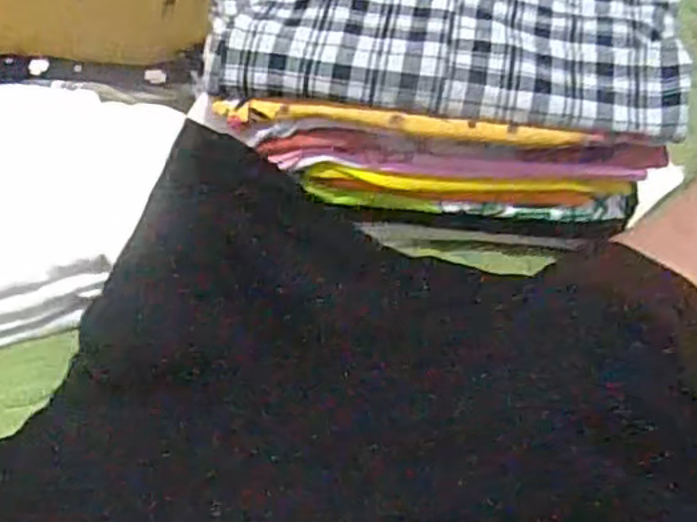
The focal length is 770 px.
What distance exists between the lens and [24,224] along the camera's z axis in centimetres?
56.7

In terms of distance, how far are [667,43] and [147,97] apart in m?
0.37

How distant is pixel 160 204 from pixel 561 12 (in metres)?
0.29

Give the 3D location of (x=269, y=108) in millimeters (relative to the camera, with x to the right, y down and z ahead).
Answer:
(-51, -96, 492)

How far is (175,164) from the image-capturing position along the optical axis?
0.51 metres

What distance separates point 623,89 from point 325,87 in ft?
0.58

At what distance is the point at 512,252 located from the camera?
1.802 feet

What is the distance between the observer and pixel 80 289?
1.717ft

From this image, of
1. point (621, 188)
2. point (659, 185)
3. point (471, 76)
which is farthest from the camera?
point (659, 185)

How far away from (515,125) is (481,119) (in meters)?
0.02

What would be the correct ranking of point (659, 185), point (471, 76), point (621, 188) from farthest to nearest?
point (659, 185) → point (621, 188) → point (471, 76)

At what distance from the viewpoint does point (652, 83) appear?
0.48 meters

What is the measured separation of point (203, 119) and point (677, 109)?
300 millimetres

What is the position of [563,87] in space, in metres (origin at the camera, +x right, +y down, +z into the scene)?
(0.127, -0.103, 0.476)

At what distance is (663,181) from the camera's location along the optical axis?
640mm

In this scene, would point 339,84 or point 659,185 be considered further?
point 659,185

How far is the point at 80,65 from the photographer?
588mm

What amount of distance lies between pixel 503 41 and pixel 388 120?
0.271 feet

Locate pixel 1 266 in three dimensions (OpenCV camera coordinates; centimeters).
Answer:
(-24.7, 0.4, 53.7)

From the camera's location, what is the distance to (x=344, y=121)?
0.50 m

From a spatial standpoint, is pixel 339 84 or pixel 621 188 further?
pixel 621 188

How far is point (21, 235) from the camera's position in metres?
0.56

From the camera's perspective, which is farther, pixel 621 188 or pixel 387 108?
pixel 621 188
